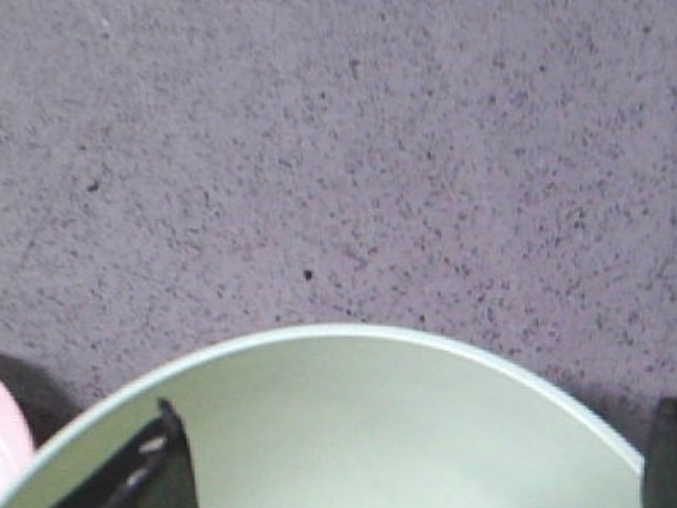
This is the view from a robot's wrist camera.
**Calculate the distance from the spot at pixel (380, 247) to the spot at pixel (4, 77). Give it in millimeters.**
Roughly 269 mm.

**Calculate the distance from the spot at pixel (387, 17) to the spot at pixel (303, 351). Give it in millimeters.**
Roughly 257 mm.

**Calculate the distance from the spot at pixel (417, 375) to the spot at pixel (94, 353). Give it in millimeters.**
Roughly 189 mm.

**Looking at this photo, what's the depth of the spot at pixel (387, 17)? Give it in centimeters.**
42.7 cm, roughly.

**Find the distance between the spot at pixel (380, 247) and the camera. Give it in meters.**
The depth is 0.347 m.

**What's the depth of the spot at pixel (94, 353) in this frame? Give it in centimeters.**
Approximately 35.9 cm.

